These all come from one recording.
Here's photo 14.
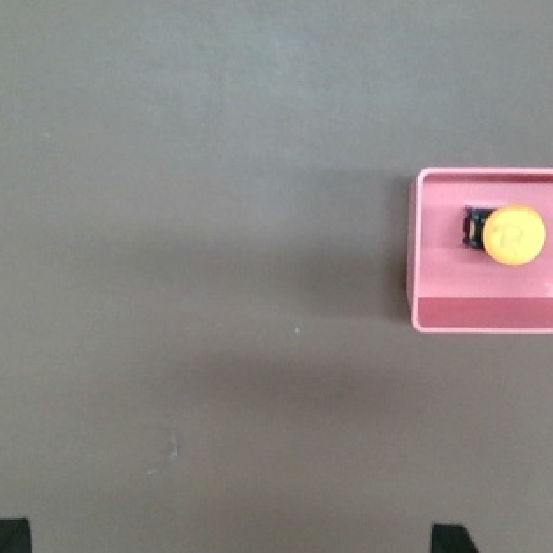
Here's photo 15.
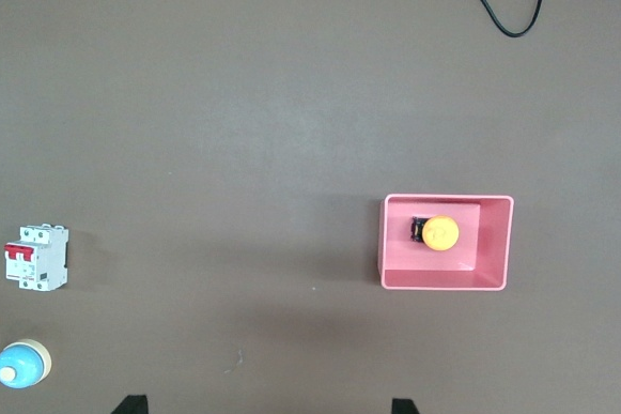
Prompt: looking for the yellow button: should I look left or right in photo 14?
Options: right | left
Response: right

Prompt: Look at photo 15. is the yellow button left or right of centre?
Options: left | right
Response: right

